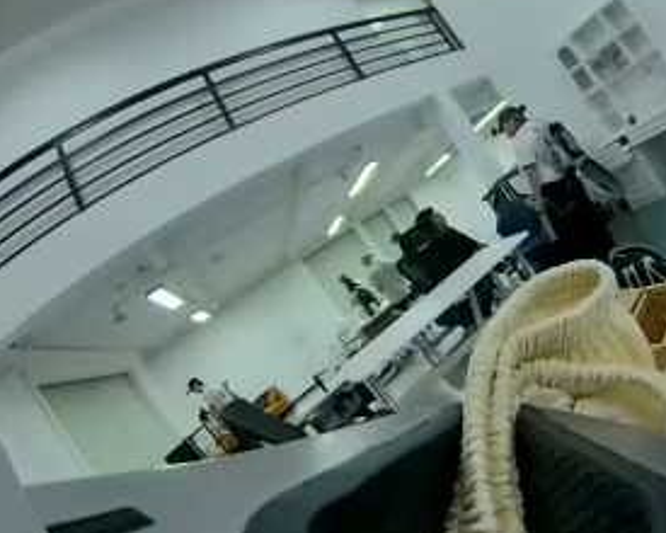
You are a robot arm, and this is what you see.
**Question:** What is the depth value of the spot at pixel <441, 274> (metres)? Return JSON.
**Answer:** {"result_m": 2.660}

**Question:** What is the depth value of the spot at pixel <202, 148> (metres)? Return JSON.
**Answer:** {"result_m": 3.363}

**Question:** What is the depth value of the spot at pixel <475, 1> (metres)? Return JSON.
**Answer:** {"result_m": 3.533}

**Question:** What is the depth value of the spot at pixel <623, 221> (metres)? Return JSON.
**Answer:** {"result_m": 2.655}

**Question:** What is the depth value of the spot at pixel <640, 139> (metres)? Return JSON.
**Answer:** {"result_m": 2.345}

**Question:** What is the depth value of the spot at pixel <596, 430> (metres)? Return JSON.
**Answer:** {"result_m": 0.066}

